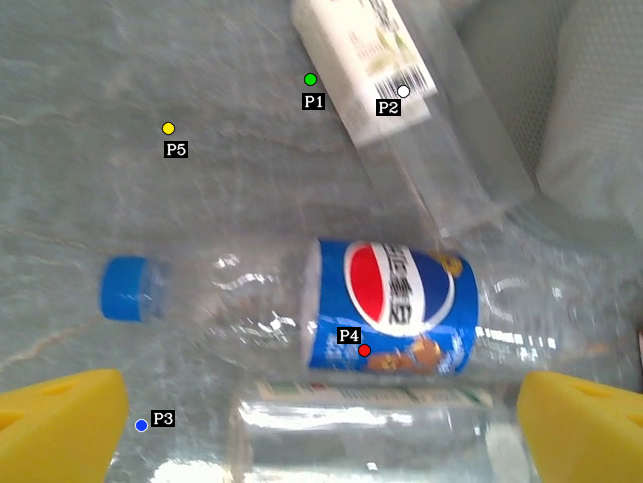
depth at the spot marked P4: 17.8 cm
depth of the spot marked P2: 19.7 cm
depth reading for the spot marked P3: 20.2 cm
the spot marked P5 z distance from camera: 22.2 cm
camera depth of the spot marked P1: 24.1 cm
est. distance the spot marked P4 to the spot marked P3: 12.3 cm
